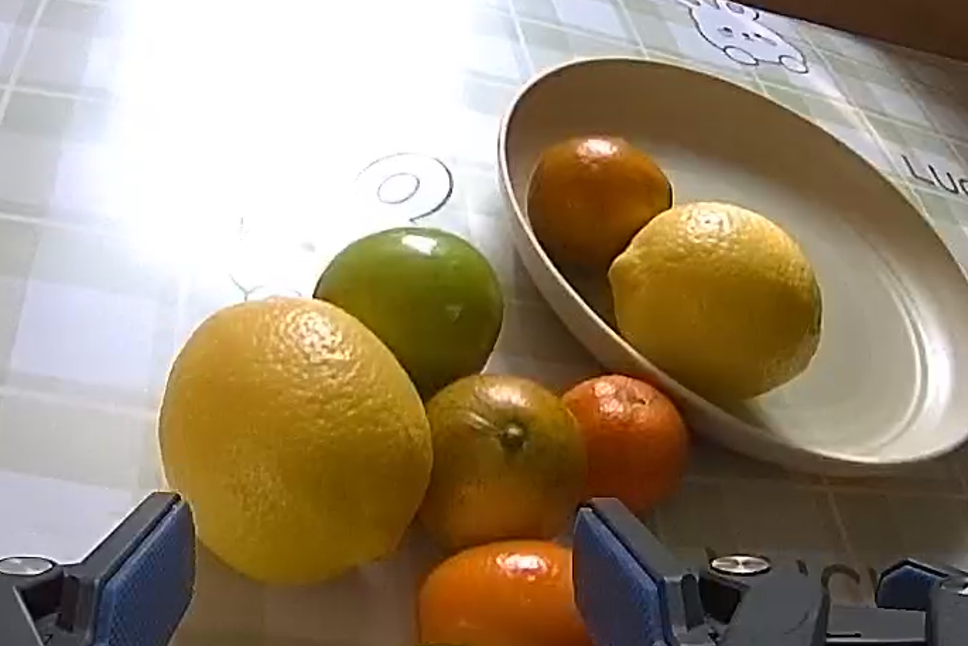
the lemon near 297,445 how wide About 5.3 cm.
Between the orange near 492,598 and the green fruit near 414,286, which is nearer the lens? The orange.
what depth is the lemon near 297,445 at About 19.7 cm.
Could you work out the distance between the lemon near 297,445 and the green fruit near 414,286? About 6.5 cm.
